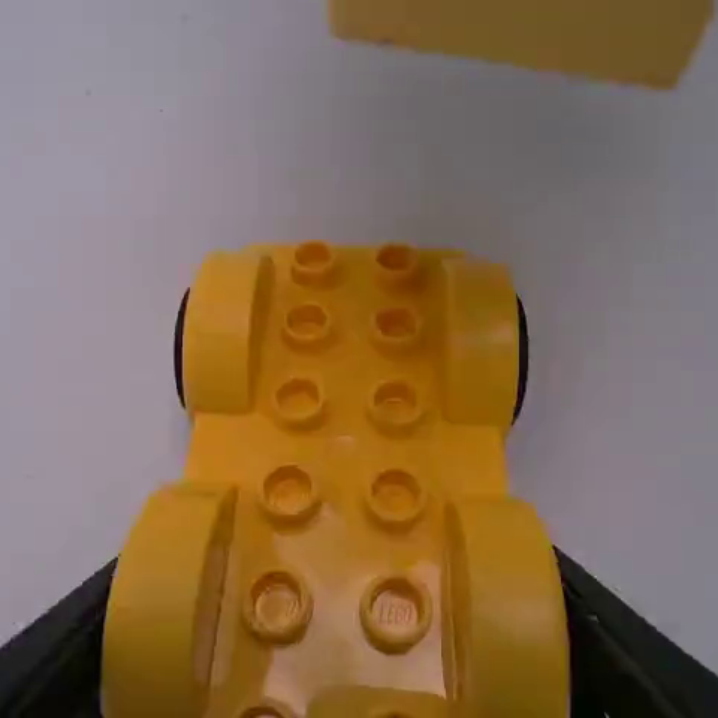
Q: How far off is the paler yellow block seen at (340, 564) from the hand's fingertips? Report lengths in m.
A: 0.017 m
